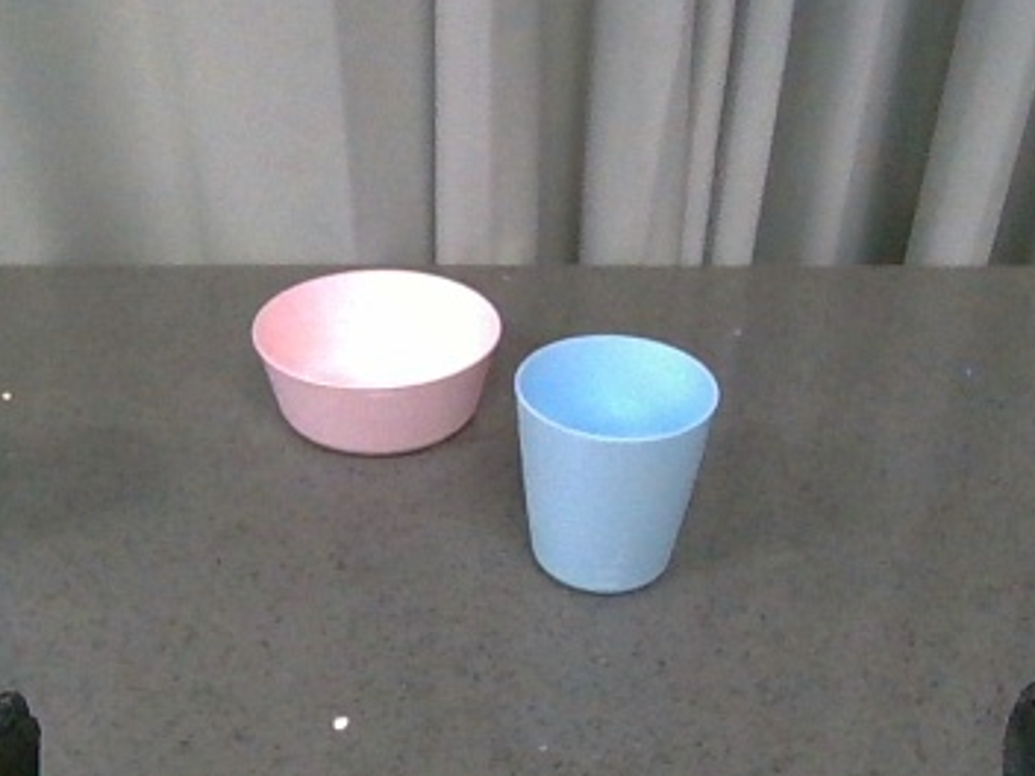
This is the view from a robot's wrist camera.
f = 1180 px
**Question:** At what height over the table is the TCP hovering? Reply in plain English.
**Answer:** The drop is 233 mm.

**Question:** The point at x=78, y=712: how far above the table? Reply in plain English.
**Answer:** Its height is 0 mm.

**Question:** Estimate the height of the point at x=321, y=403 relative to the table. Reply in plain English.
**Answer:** Its height is 29 mm.

